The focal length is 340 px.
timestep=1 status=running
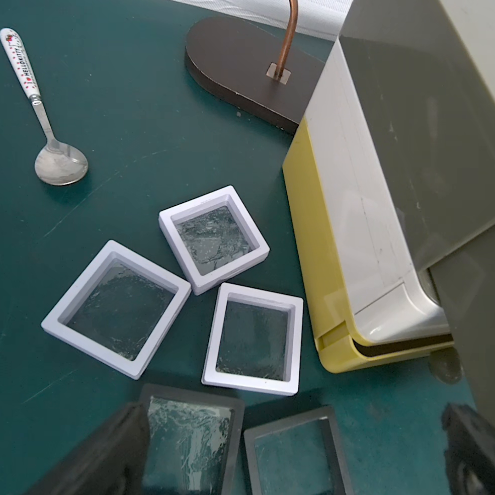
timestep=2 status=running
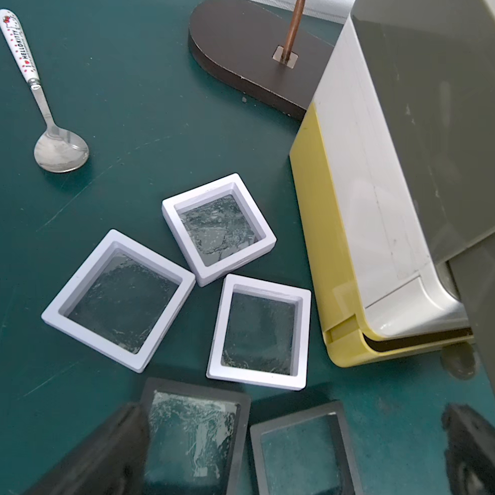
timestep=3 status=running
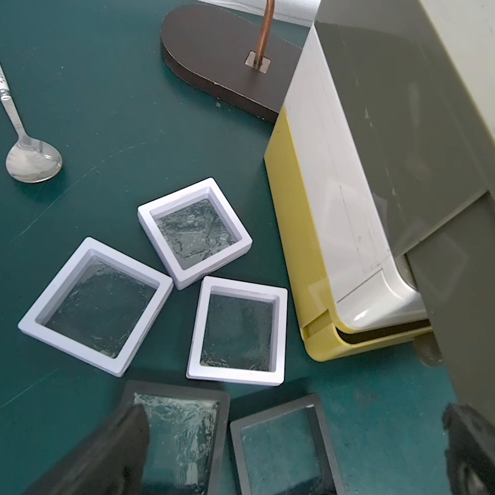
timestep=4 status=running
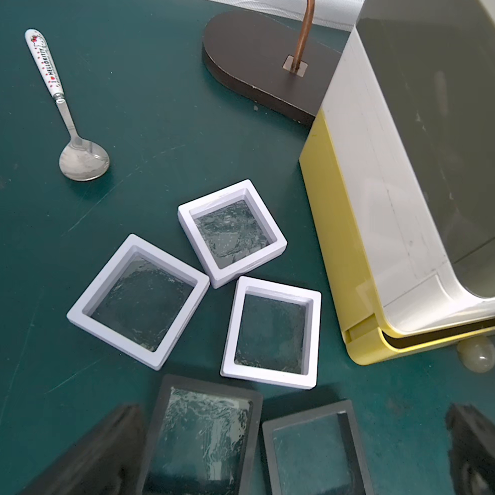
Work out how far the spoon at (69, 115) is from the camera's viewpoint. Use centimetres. 29.5 cm
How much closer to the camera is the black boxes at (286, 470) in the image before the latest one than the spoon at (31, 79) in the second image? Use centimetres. 4.4 cm
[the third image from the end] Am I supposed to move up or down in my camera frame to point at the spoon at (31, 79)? up
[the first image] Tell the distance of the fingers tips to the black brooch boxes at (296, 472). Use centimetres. 17.7 cm
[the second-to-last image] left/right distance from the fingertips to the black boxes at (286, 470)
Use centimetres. 0.8 cm left
